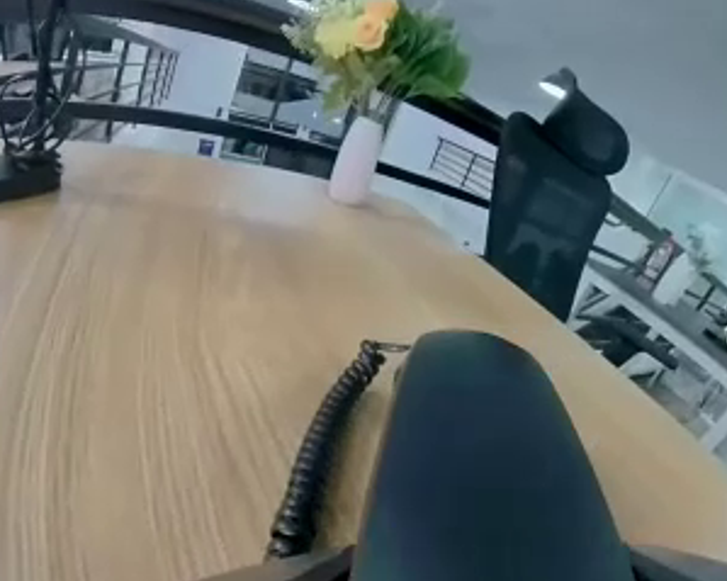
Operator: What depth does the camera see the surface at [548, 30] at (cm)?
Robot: 399.9 centimetres from the camera.
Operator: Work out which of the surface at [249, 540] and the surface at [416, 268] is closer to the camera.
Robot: The surface at [249, 540], by the look of it.
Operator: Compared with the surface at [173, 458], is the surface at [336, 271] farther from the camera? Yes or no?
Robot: Yes.
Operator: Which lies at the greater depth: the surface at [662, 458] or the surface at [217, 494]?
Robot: The surface at [662, 458], I'd say.
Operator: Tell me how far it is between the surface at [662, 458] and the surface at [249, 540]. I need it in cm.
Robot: I get 29.9 centimetres.
